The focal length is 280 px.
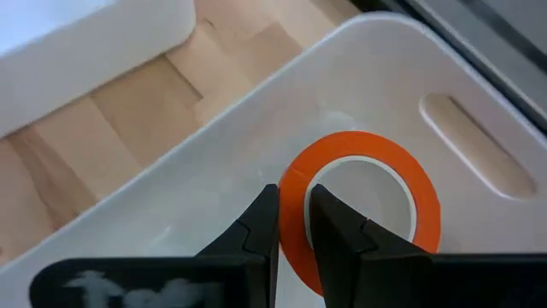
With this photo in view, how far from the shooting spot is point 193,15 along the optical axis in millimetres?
180

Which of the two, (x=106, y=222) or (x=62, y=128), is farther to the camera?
(x=62, y=128)

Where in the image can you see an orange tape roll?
(363, 201)

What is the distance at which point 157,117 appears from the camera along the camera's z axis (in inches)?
7.11

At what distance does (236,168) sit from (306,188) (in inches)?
2.88

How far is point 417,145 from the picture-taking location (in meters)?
0.178

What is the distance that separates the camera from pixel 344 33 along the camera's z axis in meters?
0.177

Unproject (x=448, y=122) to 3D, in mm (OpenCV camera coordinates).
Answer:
(115, -21, 181)

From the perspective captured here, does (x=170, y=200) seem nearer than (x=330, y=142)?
No

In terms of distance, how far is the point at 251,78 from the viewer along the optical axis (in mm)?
189

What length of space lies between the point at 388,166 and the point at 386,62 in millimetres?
100

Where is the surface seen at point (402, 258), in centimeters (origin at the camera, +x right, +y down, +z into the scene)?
(2.2, 1.8, 4.7)

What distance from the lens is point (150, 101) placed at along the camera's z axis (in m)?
0.183

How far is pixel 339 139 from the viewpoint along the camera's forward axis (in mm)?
111

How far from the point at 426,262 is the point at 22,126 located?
22.4 centimetres

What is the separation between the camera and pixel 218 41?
19.5 centimetres

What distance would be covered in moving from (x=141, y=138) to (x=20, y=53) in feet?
0.228

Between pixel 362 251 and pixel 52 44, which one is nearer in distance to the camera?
pixel 362 251
